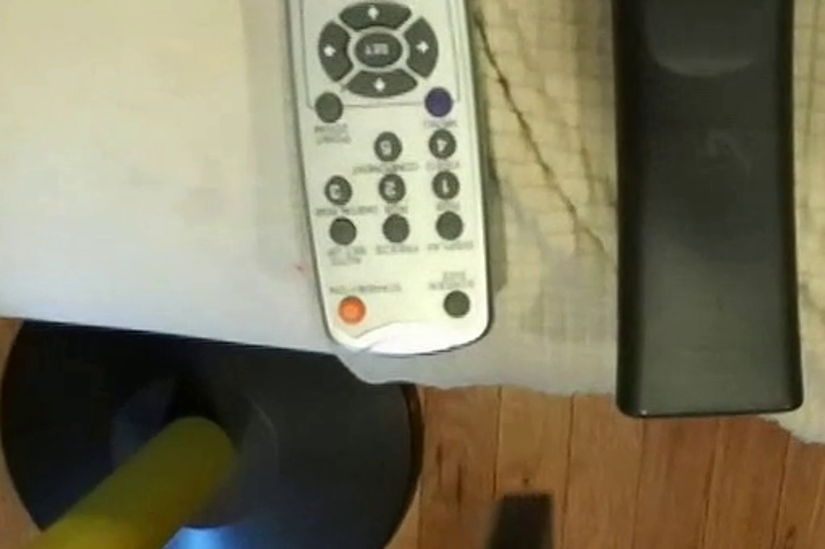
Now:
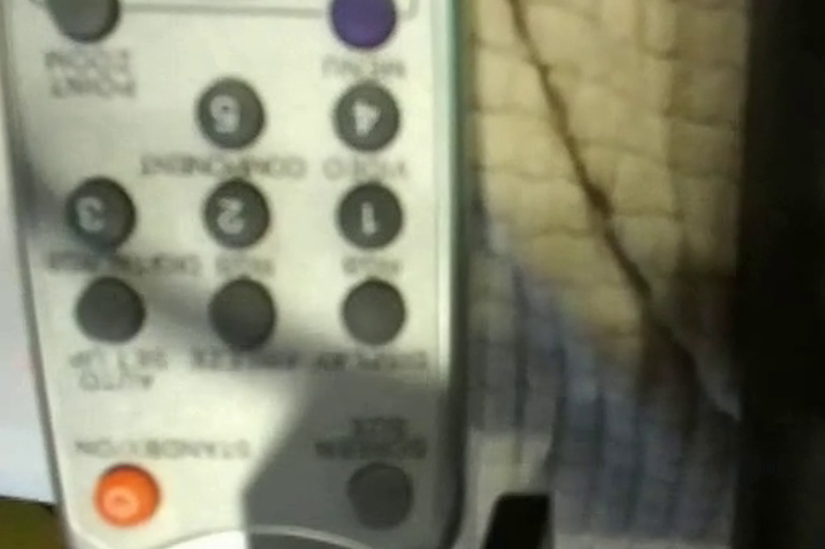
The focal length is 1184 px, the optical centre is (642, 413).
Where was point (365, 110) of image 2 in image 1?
[441, 141]
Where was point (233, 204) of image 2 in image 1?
[390, 184]
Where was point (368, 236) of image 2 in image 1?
[445, 194]
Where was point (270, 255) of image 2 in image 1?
[406, 204]
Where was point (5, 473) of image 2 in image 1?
[276, 324]
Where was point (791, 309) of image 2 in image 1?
[632, 214]
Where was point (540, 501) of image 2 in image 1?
on the gripper
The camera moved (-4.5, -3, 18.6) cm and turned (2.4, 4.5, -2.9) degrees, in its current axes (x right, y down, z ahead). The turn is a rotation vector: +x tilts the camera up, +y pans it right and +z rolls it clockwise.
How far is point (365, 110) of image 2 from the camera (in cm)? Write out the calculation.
In image 1: (441, 141)
Lens distortion: small
Corrected for the turn = (441, 141) rotated by (-2.4, -4.5, 2.9) degrees = (359, 177)
Shift in y = 177 - 110 = 67 px
Pixels from centre = 177 - 413 = -236 px
Depth = (focal length × move down - pixels from centre × move ahead) / shift = (1184 × (-3) - (-236) × 18.6) / 67 = (-3552 - (-4389.6)) / 67 = 837.6 / 67 = 12.5 cm
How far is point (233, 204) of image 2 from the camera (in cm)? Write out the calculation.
In image 1: (390, 184)
Lens distortion: small
Corrected for the turn = (390, 184) rotated by (-2.4, -4.5, 2.9) degrees = (304, 216)
Shift in x = 304 - 233 = 71 px
Pixels from centre = 304 - 642 = -338 px
Depth = (focal length × move right - pixels from centre × move ahead) / shift = (1184 × (-4.5) - (-338) × 18.6) / 71 = (-5328 - (-6286.8)) / 71 = 958.8 / 71 = 13.5 cm
